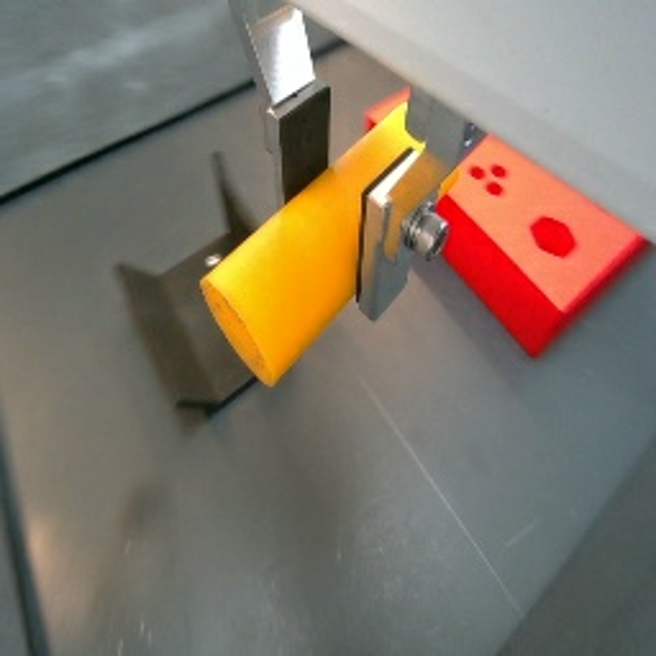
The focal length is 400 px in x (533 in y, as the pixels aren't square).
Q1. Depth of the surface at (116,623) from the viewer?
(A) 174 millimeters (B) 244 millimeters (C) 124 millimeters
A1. (B) 244 millimeters

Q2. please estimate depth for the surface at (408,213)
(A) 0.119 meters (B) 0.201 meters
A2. (A) 0.119 meters

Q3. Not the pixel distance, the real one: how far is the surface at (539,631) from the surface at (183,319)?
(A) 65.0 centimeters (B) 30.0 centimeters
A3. (B) 30.0 centimeters

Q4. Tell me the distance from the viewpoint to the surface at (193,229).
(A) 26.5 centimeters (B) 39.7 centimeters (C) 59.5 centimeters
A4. (B) 39.7 centimeters

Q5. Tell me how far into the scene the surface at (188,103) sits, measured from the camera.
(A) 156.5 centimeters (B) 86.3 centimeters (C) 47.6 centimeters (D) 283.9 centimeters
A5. (C) 47.6 centimeters

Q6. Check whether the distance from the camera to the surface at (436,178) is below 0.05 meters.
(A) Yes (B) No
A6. (B) No

